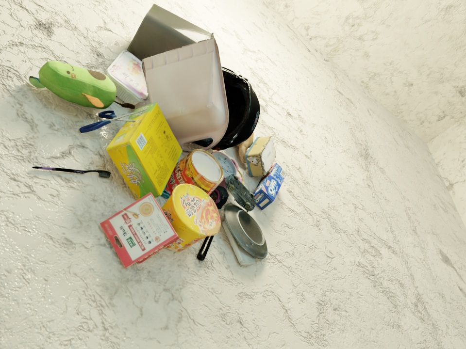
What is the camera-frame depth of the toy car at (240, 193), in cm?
124.5
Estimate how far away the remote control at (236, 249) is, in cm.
118.8
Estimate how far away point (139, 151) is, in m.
1.053
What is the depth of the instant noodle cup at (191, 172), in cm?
116.5
